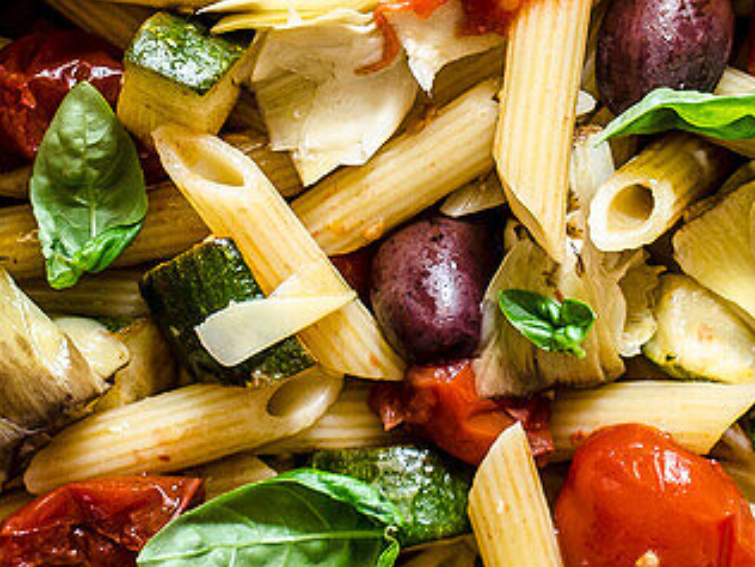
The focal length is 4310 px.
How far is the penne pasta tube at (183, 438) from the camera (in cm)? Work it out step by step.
Edge pixels: (25, 476), (343, 382)
Actual span ≈ 4.5 cm
Span in the image = sqrt((343 - 25)^2 + (476 - 382)^2) = 332 px
Distance = focal length * actual span / span in the image = 4310 * 4.5 / 332 = 58.4 cm
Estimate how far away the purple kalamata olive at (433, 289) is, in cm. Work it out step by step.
Edge pixels: (434, 214), (434, 362)
Actual span ≈ 2.0 cm
Span in the image = 362 - 214 = 148 px
Distance = focal length * actual span / span in the image = 4310 * 2.0 / 148 = 58.2 cm
